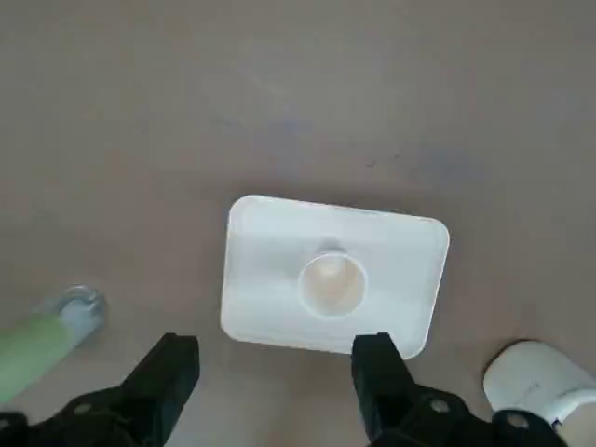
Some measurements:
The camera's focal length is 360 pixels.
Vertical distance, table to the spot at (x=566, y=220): 0 mm
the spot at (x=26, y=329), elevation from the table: 114 mm
